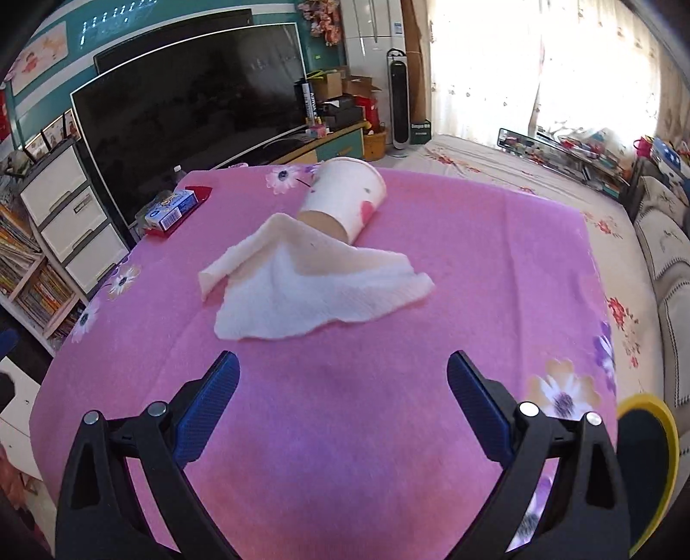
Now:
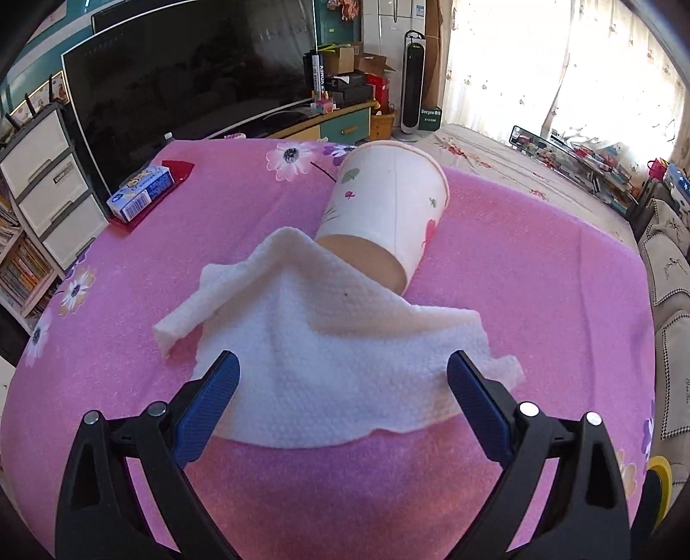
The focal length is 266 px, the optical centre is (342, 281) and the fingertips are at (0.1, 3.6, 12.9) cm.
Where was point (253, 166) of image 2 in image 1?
[256, 185]
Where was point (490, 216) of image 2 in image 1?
[423, 197]
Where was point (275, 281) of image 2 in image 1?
[274, 249]
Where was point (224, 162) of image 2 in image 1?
[233, 185]
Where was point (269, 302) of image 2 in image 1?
[270, 261]
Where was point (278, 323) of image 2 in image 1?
[276, 270]
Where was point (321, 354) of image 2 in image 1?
[302, 285]
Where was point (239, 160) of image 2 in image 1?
[244, 182]
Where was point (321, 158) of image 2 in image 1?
[304, 175]
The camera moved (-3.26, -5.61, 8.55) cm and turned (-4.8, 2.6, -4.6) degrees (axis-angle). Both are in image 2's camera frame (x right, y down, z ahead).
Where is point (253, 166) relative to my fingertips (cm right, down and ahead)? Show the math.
Match in image 1: (256, 185)
Lens distortion: noticeable, but triangulation still works here
Without the rotation = (256, 185) rotated by (4.8, -2.6, 4.6) degrees = (248, 150)
Shift in y = 150 − 166 = -16 px
Pixels from centre = 150 − 281 = -131 px
Depth = (focal length × move down − pixels from centre × move ahead) ÷ shift = (266 × (-5.61) − (-131) × 8.55) ÷ (-16) = (-1492.26 − (-1120.05)) ÷ (-16) = -372.21 ÷ (-16) = 23.3 cm
Right of the camera ≈ -8.7 cm
Down from the camera ≈ -11.4 cm
From the fingertips = (right, down, depth) − fingertips = (-8.7, -11.4, 23.3) − (0.1, 3.6, 12.9) = (-8.8, -15.0, 10.4) cm
Between the fingers? no
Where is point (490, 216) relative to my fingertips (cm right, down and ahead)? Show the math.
Match in image 1: (423, 197)
Lens distortion: too large to triangulate
Estimated depth ≈ 18.4 cm
Right of the camera ≈ 11.8 cm
Down from the camera ≈ -5.2 cm
From the fingertips = (right, down, depth) − fingertips = (11.8, -5.2, 18.4) − (0.1, 3.6, 12.9) = (11.7, -8.8, 5.5) cm
Between the fingers? no
